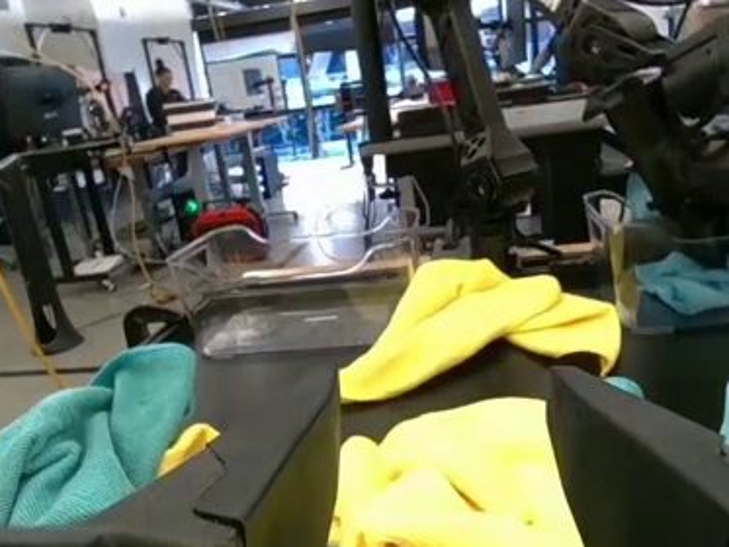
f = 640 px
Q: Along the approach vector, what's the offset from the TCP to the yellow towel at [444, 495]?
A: 14.5 centimeters
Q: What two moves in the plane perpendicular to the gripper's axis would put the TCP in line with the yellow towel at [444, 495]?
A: 1.3 centimeters to the right; 13.0 centimeters down
